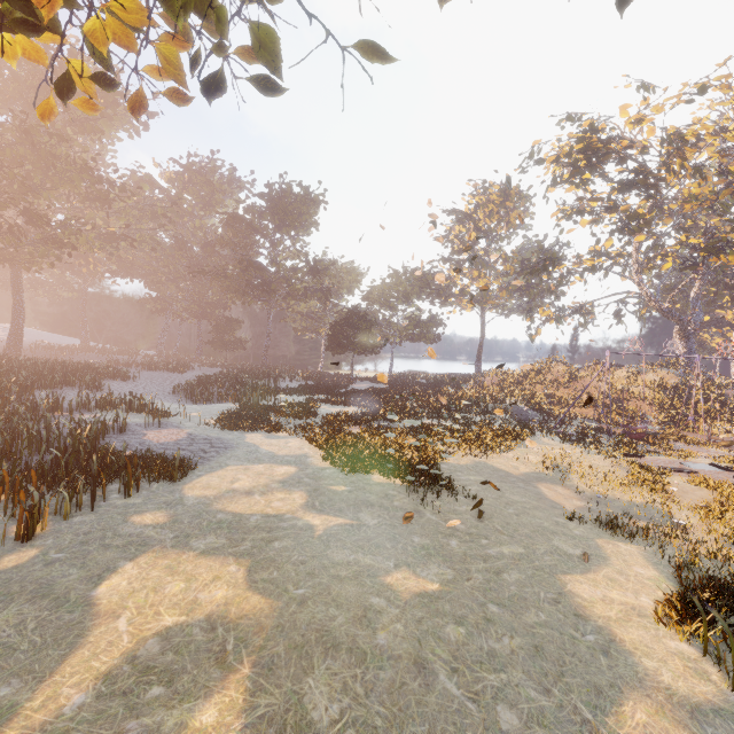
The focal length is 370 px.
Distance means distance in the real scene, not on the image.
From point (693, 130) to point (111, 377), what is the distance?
5220 cm

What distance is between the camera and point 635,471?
1565 cm

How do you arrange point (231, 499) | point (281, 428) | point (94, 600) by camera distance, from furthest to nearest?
point (281, 428) → point (231, 499) → point (94, 600)

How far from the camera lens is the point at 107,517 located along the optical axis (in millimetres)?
9000

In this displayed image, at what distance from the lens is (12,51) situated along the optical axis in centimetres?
586

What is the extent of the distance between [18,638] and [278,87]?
9.10 m

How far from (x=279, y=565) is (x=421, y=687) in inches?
139

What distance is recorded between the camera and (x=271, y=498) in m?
10.6

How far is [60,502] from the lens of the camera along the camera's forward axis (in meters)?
9.59

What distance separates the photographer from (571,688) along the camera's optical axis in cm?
521

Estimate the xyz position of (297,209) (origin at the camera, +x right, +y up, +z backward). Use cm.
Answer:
(-945, 2147, -4997)

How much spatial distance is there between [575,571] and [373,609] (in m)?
4.75

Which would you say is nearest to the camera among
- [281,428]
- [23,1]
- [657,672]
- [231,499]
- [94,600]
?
[23,1]

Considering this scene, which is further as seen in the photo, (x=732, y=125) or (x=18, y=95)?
(x=732, y=125)

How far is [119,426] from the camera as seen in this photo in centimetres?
1641

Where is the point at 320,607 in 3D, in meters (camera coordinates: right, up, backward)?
(-0.81, -4.18, -6.38)

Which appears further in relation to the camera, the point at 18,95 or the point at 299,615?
the point at 18,95

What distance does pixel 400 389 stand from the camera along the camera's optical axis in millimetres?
37875

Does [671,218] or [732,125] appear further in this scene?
[732,125]

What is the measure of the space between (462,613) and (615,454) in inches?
595

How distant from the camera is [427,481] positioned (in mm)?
11930

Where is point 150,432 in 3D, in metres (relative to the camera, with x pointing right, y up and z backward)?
(-9.97, -3.04, -16.92)

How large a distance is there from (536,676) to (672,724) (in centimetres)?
162
